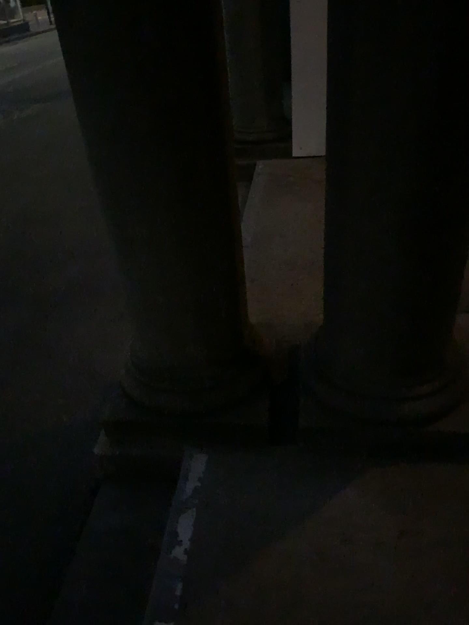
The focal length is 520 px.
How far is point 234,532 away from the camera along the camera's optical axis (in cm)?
150

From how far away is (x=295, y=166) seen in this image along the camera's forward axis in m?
3.88

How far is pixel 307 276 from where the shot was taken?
2596 mm

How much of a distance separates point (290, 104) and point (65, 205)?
6.72 ft

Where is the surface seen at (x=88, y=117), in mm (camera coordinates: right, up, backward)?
(-374, 485, -1331)

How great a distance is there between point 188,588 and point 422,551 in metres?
0.64

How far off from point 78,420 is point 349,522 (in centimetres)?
123

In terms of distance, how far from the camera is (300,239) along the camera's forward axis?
2941 millimetres

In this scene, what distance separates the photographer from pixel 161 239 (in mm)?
1446

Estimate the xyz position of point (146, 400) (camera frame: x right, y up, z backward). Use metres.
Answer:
(-0.30, -0.33, -1.78)

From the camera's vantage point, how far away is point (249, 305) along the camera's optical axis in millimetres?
2432

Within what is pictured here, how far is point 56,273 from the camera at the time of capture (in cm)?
338

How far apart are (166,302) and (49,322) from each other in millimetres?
1569

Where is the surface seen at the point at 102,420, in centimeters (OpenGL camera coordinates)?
(-49, -42, -192)

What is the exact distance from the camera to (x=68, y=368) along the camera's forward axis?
2.51 metres

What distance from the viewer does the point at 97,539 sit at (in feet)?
5.58
